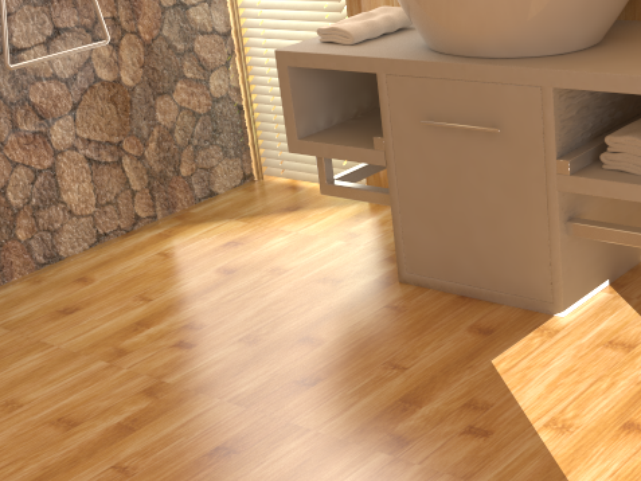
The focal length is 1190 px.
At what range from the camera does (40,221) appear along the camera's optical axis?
335 cm

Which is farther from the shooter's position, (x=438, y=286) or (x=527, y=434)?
(x=438, y=286)

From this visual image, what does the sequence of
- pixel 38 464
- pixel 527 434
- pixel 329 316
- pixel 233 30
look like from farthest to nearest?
pixel 233 30
pixel 329 316
pixel 38 464
pixel 527 434

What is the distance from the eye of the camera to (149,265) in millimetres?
3327

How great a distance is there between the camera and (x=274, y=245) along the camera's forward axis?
336cm

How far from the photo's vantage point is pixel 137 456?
233 centimetres

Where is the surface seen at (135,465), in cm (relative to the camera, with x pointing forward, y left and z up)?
(230, 35, -43)

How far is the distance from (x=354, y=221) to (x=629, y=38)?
1072 mm

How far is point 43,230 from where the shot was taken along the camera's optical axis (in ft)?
11.0

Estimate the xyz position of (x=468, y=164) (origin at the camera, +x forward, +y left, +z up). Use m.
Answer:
(2.71, -0.34, 0.17)

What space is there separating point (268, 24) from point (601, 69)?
4.94ft

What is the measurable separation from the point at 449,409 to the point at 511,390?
14cm

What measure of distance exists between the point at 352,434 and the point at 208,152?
1.66 m

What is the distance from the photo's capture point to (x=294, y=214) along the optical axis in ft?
11.8

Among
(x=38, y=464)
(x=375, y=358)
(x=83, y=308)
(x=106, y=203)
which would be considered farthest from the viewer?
(x=106, y=203)

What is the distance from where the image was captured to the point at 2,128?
3219 mm

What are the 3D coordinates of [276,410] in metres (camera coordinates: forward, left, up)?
(2.43, 0.09, -0.35)

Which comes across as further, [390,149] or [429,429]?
[390,149]

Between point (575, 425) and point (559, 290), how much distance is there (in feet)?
1.64

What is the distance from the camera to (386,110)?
2.83 metres

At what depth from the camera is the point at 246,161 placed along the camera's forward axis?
389cm

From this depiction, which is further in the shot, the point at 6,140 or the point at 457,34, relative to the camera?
the point at 6,140

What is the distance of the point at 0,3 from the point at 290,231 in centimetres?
99
